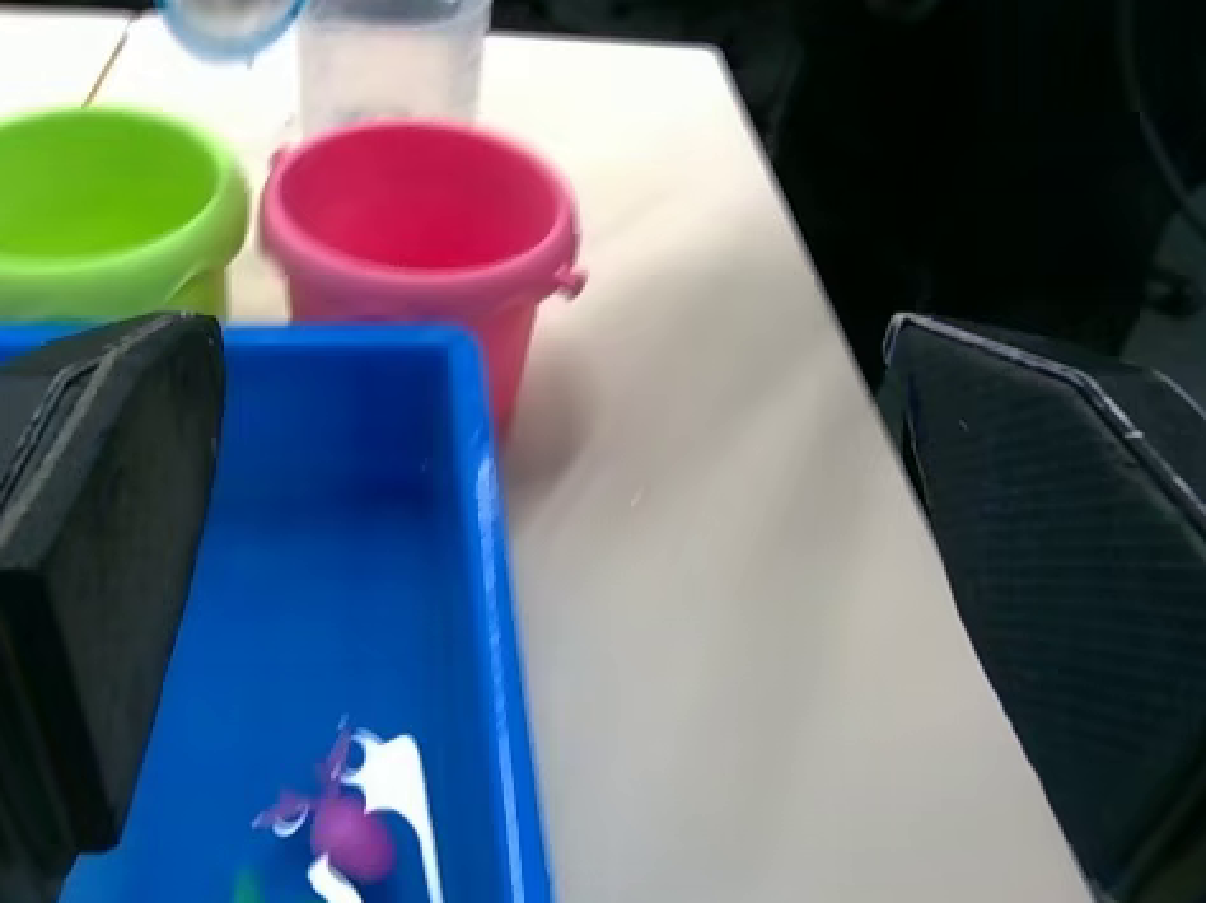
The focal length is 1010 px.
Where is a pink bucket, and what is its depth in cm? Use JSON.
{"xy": [395, 220], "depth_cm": 39.3}
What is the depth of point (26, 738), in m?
0.062
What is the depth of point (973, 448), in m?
0.085
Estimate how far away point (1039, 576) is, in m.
0.075
